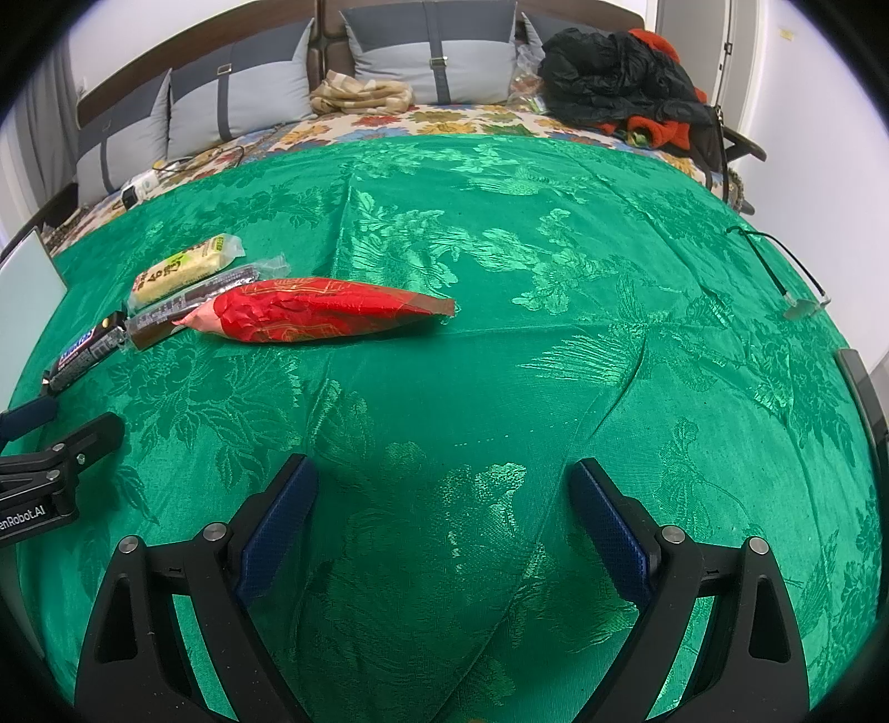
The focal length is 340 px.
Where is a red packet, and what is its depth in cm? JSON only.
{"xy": [323, 309], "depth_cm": 13.1}
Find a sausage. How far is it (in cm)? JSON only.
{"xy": [184, 303], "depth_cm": 15.8}
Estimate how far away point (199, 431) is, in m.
0.125
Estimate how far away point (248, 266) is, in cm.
17.7
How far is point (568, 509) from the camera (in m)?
0.108
